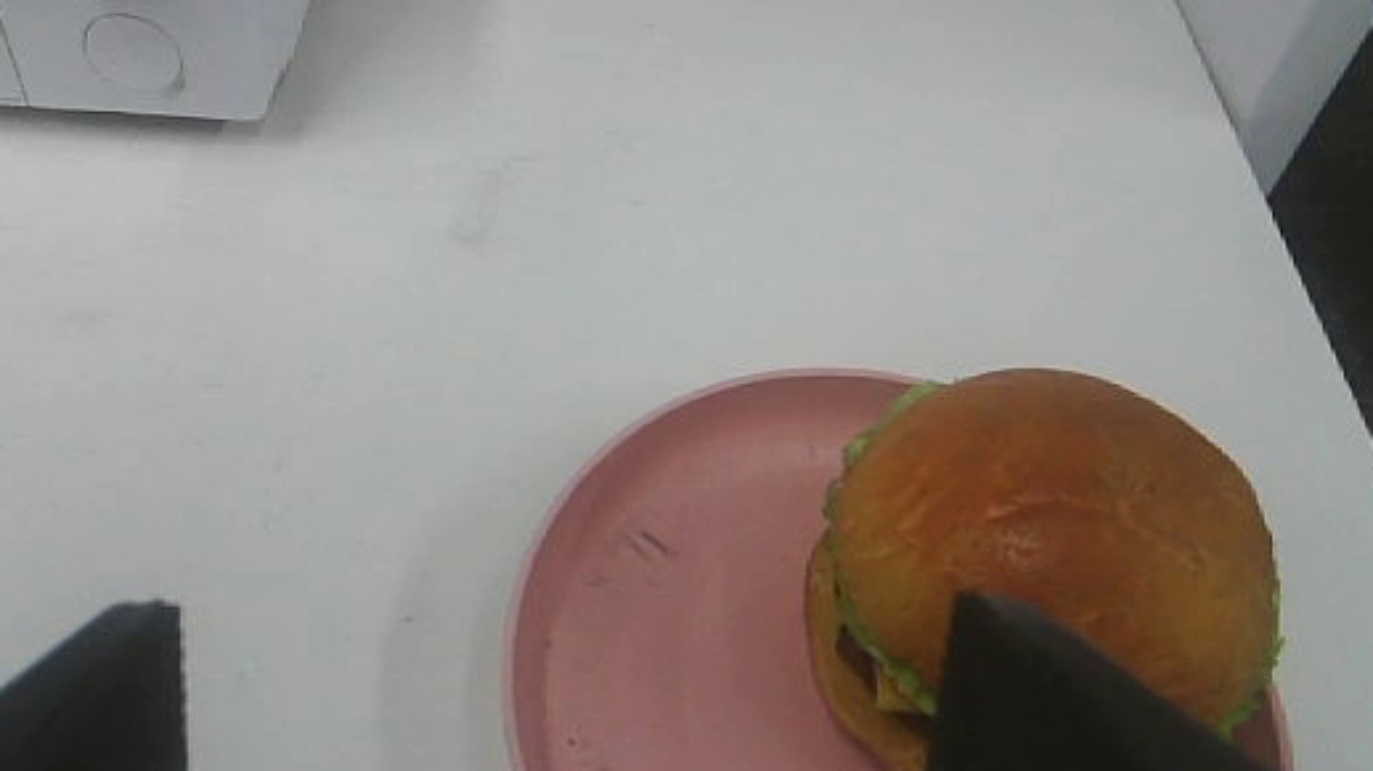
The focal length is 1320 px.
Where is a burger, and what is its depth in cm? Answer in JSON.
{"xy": [1040, 560], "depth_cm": 29.1}
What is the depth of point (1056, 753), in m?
0.097
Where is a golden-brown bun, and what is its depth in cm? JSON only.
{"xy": [1053, 510], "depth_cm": 29.5}
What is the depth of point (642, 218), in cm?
51.5
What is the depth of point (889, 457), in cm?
33.8
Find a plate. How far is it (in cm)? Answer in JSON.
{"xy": [645, 666], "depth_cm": 38.9}
